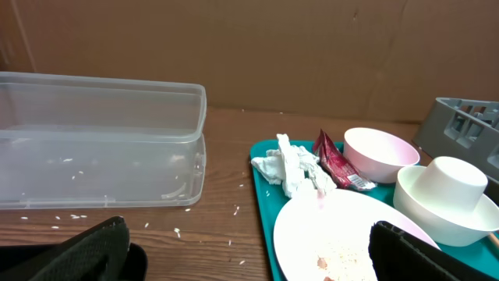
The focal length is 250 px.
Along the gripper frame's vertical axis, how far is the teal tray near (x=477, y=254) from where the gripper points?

Down: 18.8 cm

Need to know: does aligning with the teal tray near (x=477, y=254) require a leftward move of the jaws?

No

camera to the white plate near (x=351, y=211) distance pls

Approx. 32.2 cm

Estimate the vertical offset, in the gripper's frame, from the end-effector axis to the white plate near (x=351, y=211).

Down: 15.0 cm

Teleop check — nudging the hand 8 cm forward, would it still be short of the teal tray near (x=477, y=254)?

Yes

